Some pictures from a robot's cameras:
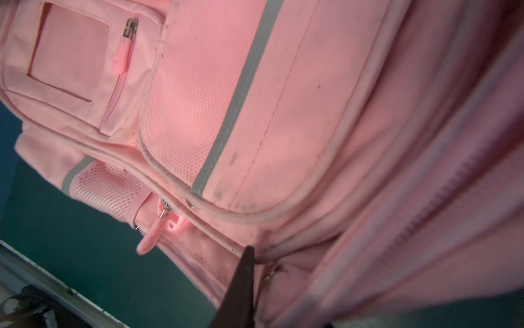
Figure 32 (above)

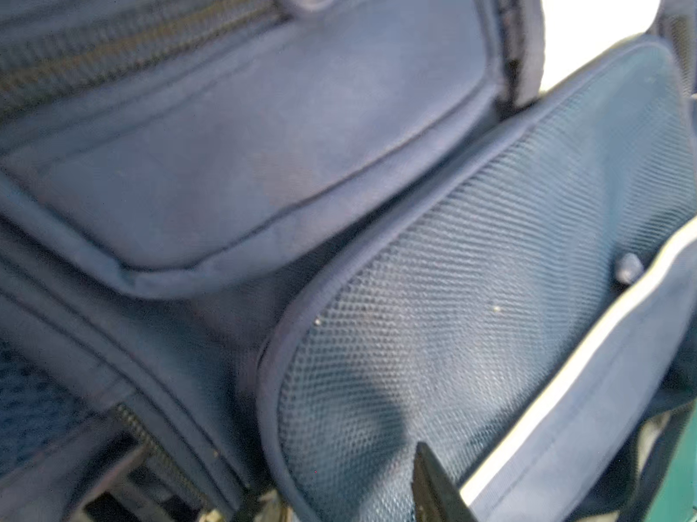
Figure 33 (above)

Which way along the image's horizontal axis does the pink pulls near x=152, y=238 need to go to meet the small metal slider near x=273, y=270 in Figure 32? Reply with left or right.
right
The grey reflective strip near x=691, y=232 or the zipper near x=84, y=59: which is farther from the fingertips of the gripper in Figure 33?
grey reflective strip
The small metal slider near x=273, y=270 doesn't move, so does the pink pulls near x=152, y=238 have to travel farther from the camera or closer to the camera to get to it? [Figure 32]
closer
